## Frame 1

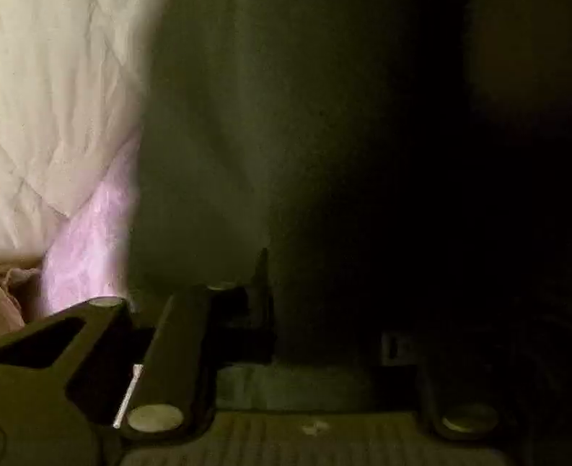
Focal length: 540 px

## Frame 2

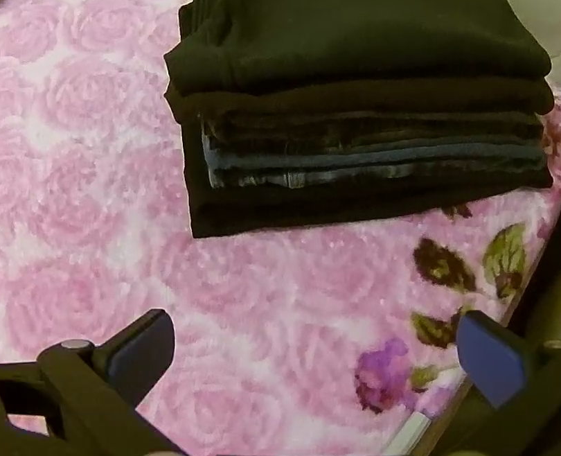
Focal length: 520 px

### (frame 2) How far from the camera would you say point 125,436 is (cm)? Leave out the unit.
7.5

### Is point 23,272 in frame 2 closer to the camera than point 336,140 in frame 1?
No.

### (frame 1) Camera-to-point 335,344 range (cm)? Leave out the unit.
10.2

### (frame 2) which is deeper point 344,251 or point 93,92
point 93,92

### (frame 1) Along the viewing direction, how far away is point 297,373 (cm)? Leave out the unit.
10.3

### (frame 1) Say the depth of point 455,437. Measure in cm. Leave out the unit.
6.0

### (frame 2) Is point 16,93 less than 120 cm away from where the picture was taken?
Yes.

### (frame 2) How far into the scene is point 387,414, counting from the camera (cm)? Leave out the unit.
37.6

